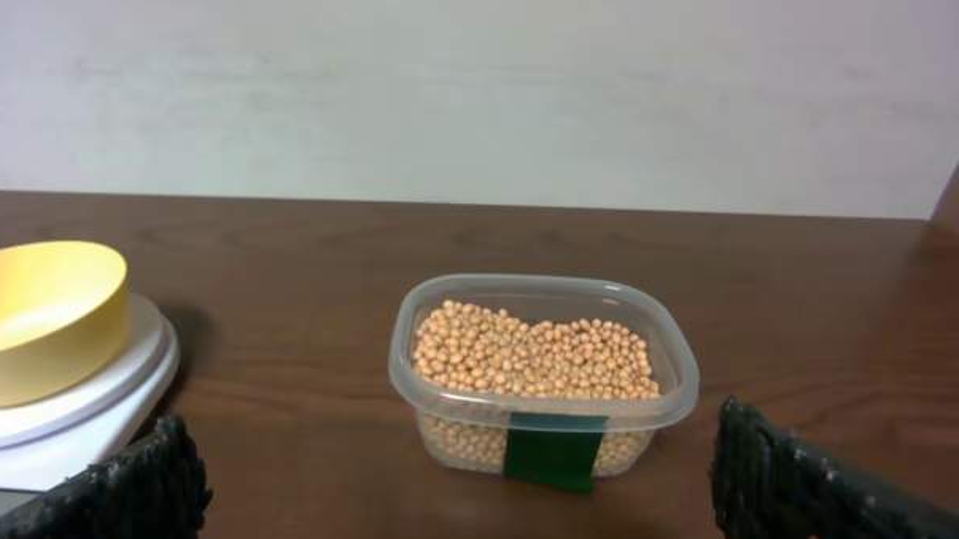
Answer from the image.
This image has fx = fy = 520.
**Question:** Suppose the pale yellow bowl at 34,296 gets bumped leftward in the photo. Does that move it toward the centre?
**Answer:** no

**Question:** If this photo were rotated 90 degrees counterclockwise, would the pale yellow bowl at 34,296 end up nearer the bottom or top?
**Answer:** bottom

